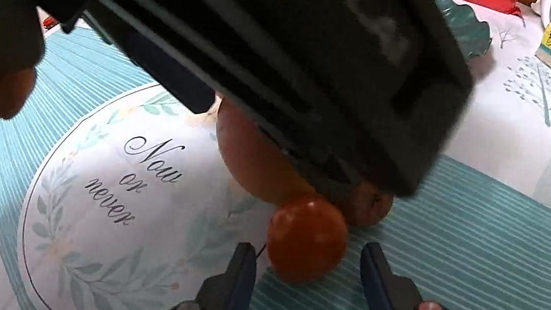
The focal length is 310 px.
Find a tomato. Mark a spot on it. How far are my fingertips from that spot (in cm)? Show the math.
Where the fingertips would meet: pixel (310, 255), depth ≈ 12.9 cm
Tomato: pixel (307, 233), depth ≈ 11.0 cm
Forward = object depth - fingertip depth = 11.0 - 12.9 = -1.9 cm
Right of the fingertips ≈ -0.1 cm
Down from the fingertips ≈ -1.3 cm
Straight-line distance = √(forward² + right² + down²) = √((-1.9)² + (-0.1)² + (-1.3)²) = 2.3 cm
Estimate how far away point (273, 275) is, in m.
0.13
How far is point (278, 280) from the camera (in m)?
0.13
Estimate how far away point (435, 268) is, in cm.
13.0
